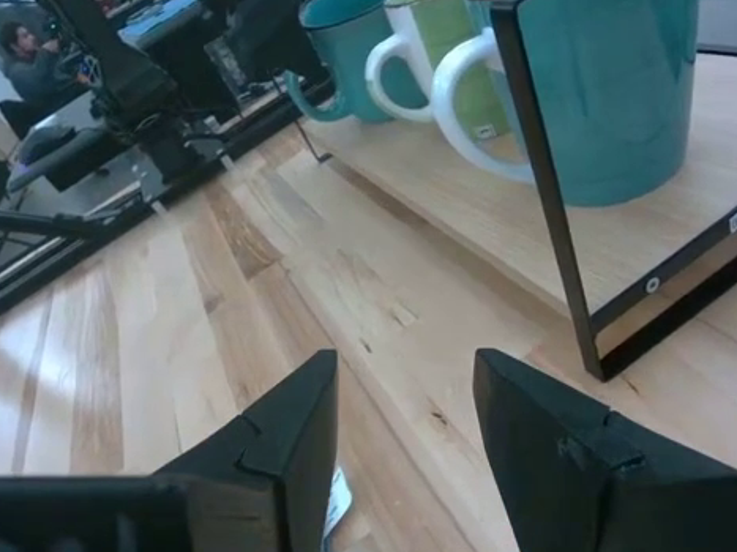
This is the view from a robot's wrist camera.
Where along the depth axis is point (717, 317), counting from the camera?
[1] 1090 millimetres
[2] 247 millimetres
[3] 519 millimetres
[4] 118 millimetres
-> 2
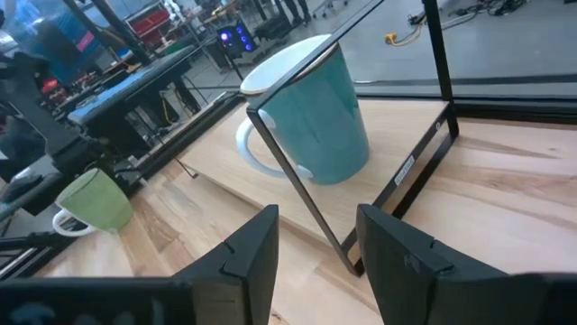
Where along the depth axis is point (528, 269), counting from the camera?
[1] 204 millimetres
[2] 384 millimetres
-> 1
